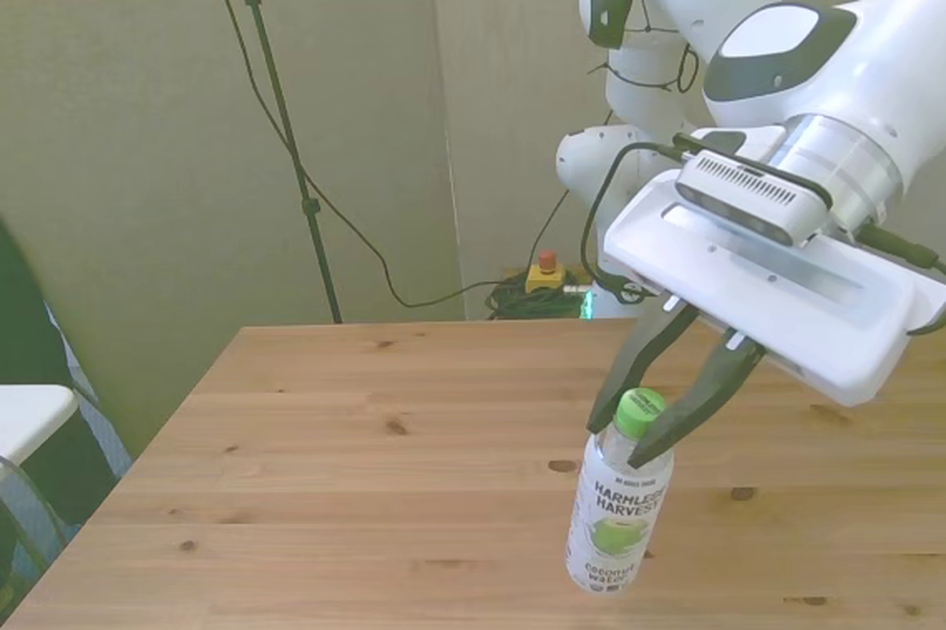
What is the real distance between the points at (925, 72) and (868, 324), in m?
0.15
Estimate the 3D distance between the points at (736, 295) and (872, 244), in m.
0.08
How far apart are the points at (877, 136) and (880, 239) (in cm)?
5.7
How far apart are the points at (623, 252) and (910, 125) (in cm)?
18.0
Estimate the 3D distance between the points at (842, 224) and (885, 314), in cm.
6.2
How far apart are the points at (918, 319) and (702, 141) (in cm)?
17.3
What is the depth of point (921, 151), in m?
0.38
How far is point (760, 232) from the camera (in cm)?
39.6
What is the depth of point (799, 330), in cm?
35.9
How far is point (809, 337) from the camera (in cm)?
35.5
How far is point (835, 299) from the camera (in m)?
0.36
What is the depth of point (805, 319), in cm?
36.0
